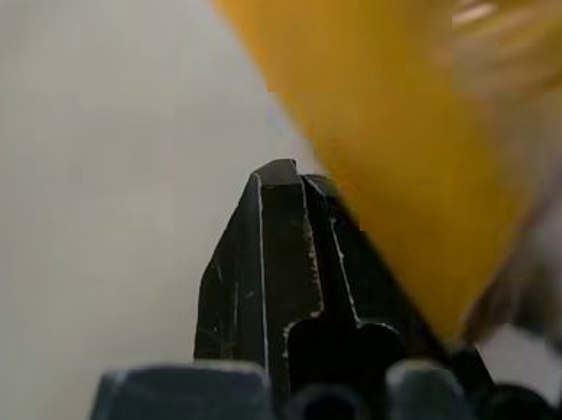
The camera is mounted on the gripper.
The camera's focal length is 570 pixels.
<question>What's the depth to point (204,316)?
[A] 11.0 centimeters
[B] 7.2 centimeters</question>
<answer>B</answer>
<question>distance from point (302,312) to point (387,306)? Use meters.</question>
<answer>0.010 meters</answer>
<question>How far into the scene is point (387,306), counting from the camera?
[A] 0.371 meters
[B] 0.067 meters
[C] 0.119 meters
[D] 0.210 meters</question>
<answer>B</answer>
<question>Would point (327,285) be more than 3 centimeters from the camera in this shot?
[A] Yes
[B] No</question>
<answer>A</answer>
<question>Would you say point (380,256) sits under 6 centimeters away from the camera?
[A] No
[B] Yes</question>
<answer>A</answer>
